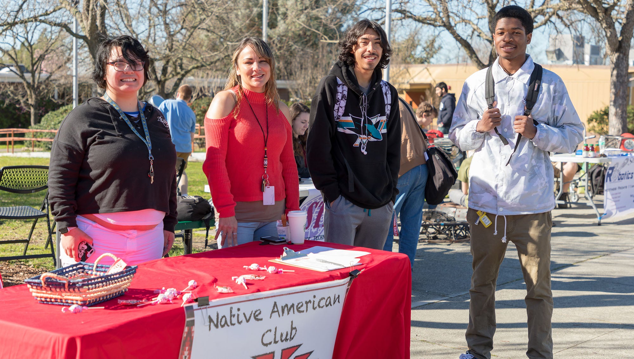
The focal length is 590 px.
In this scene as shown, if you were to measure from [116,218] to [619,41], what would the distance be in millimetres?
16442

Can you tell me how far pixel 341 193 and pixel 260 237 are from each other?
1.81 ft

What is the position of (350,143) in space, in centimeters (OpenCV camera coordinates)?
(20, -22, 355)

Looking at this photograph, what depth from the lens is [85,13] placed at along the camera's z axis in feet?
29.5

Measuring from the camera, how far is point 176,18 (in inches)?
490

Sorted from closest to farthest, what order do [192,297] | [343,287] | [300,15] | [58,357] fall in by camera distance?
[58,357] → [192,297] → [343,287] → [300,15]

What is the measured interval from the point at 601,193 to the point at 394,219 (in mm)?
8431

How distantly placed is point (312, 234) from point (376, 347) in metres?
3.11

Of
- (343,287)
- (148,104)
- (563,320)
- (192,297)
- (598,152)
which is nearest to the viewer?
(192,297)

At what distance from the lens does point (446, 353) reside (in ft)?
12.4

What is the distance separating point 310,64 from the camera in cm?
2783

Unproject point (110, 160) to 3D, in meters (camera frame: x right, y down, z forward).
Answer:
(-0.95, -0.09, 2.73)

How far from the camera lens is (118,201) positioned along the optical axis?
2758 millimetres

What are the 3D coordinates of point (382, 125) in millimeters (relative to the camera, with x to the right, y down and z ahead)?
(401, -328, 3605)

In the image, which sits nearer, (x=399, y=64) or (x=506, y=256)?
(x=506, y=256)

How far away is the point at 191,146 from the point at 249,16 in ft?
39.3

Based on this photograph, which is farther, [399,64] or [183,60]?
[399,64]

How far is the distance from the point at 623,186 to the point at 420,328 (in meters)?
6.48

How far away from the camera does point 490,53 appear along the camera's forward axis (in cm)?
1497

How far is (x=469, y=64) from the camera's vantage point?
27.9 m

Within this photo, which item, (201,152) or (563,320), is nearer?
(563,320)

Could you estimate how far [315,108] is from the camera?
3547 mm

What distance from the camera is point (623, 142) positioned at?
11.6m
